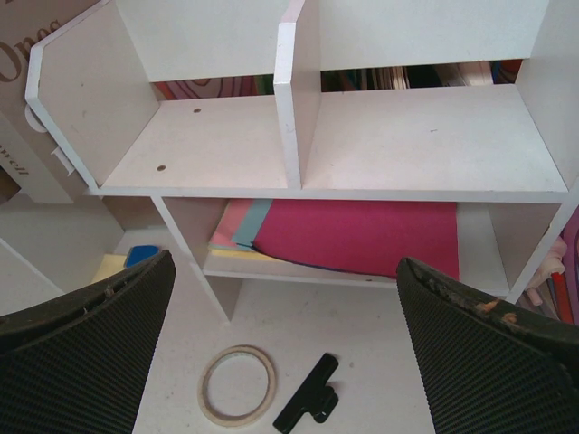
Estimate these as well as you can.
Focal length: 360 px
Tell me the sideways distance I'd have to cover to line up with the magenta sheet at x=360, y=237. Answer in mm.
The lateral move that lines the hand up with the magenta sheet at x=360, y=237 is 77 mm right.
Are my finger tips less than 100 mm off from the bookshelf at x=485, y=148? Yes or no?
no
What direction, left or right, puts the gripper in line with the black clip at x=314, y=398?
Aligning the TCP with the black clip at x=314, y=398 requires a shift to the right.
Need depth of the magenta sheet at x=360, y=237 from the camera. Answer in mm.
From the viewpoint of this photo, the magenta sheet at x=360, y=237 is 383 mm away.
